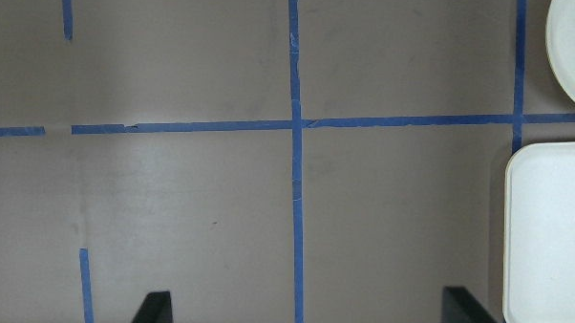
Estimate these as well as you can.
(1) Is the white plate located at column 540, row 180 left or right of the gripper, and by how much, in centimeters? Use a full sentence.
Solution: The lateral offset of the white plate located at column 540, row 180 from the gripper fingertips is 27.9cm to the right.
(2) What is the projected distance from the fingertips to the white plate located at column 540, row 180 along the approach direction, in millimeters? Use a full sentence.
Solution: For the fingertips to be even with the white plate located at column 540, row 180, the arm must advance 322mm.
